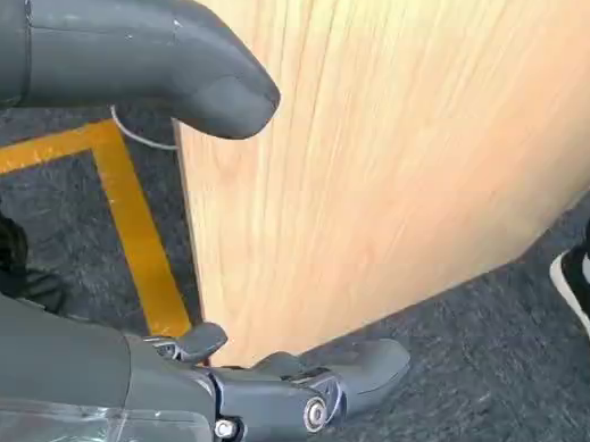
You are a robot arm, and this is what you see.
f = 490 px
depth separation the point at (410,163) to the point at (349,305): 0.237 m.
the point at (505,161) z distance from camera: 0.515 m.
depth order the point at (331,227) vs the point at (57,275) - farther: The point at (57,275).
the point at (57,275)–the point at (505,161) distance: 0.636 m.
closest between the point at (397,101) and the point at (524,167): The point at (397,101).
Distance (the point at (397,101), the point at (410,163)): 0.090 m.
